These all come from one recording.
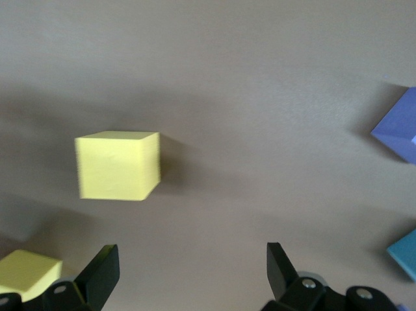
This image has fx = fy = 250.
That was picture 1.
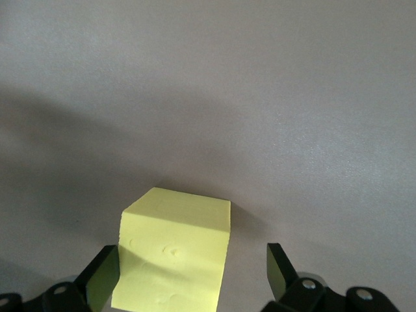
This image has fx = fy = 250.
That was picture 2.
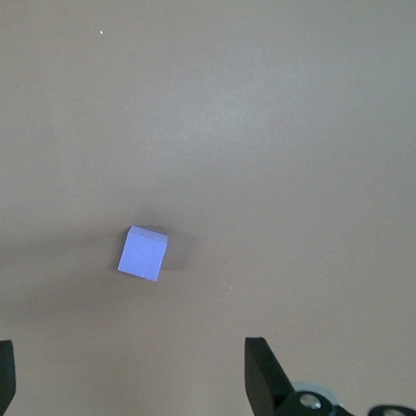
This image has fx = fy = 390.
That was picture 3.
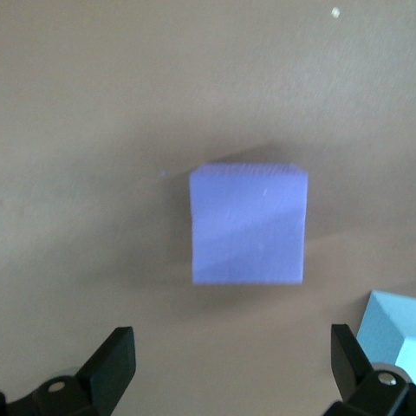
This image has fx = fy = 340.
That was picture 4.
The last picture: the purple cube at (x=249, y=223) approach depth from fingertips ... 2.0 cm
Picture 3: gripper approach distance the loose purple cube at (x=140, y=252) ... 40.5 cm
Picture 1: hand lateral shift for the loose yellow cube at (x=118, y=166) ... Left 7.6 cm
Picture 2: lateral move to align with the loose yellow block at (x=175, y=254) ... Left 0.8 cm
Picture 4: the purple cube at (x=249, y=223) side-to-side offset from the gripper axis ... Right 0.8 cm
